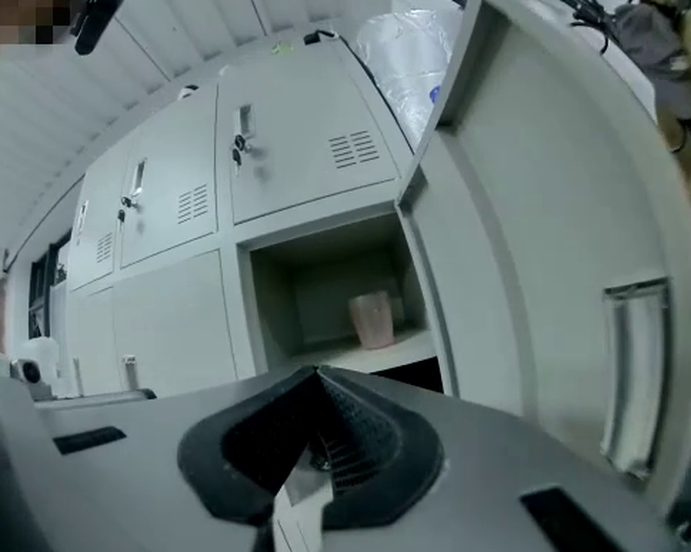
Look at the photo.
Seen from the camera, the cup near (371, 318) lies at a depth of 15.1 in.
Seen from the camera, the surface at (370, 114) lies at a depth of 12.3 in.
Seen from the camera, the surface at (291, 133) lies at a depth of 12.4 in.
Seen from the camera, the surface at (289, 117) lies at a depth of 12.6 in.
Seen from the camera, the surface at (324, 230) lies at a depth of 12.4 in.
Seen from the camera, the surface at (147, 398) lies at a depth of 3.6 in.
